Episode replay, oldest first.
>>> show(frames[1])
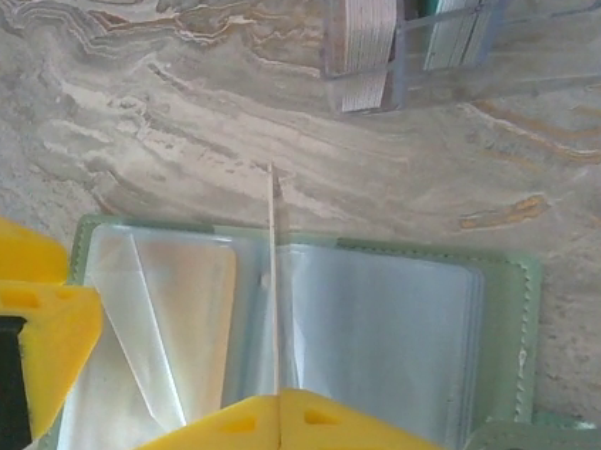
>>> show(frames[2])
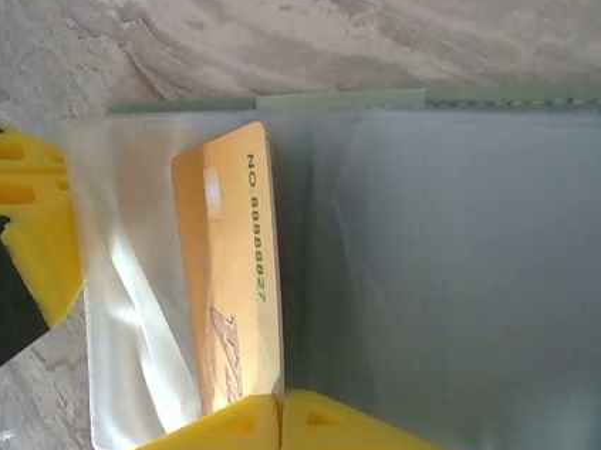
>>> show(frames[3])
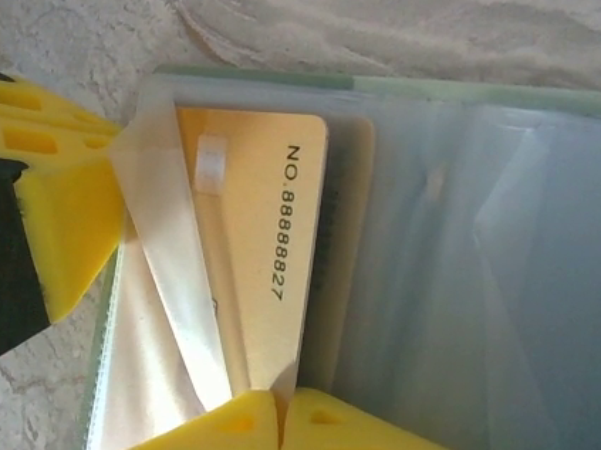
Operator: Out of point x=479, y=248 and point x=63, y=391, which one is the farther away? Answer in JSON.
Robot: {"value": "point x=63, y=391"}
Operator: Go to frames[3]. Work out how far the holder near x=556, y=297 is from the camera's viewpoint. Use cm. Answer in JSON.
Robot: {"value_cm": 8.1}
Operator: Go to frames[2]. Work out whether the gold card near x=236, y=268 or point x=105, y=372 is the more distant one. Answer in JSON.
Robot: {"value": "point x=105, y=372"}
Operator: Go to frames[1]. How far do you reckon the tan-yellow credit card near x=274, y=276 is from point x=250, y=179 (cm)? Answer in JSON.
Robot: {"value_cm": 3.6}
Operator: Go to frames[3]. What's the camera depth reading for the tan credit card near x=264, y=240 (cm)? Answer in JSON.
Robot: {"value_cm": 9.1}
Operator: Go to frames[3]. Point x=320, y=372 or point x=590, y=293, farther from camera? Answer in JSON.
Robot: {"value": "point x=320, y=372"}
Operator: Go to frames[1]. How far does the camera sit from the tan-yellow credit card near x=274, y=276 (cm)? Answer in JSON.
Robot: {"value_cm": 17.7}
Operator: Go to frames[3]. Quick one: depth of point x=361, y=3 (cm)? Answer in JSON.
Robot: {"value_cm": 10.8}
